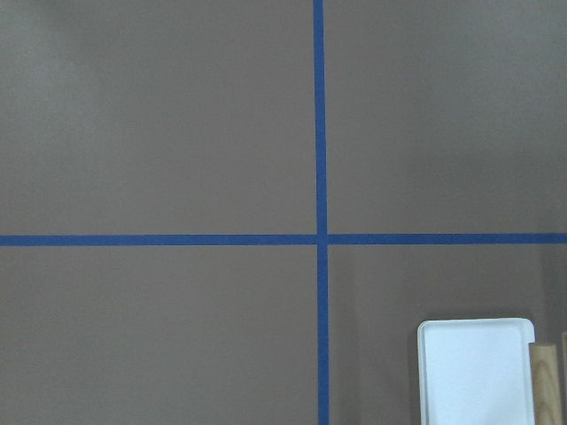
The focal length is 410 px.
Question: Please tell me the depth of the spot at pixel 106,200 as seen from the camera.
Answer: 15.5in

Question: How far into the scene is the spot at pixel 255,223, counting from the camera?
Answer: 15.7in

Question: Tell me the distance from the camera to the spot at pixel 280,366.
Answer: 15.1in

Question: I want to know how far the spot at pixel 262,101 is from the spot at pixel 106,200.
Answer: 7.1in

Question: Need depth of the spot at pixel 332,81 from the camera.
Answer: 16.6in

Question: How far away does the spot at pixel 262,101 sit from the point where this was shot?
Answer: 16.3in

